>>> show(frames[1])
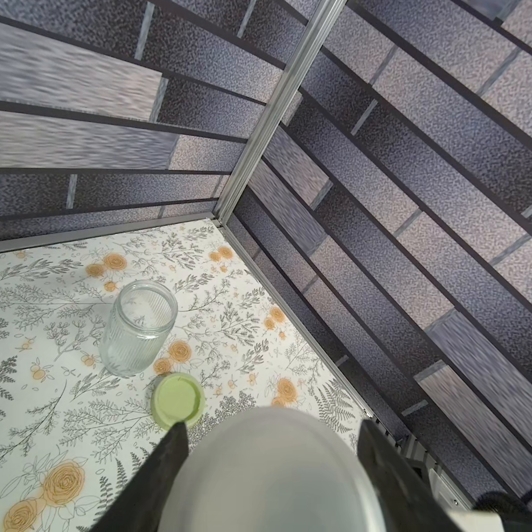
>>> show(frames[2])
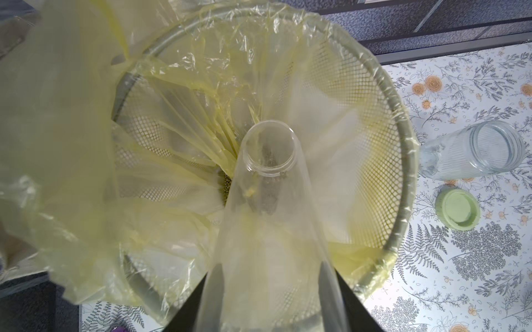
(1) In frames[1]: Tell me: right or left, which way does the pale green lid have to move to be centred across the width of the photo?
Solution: right
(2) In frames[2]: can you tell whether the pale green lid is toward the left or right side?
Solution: right
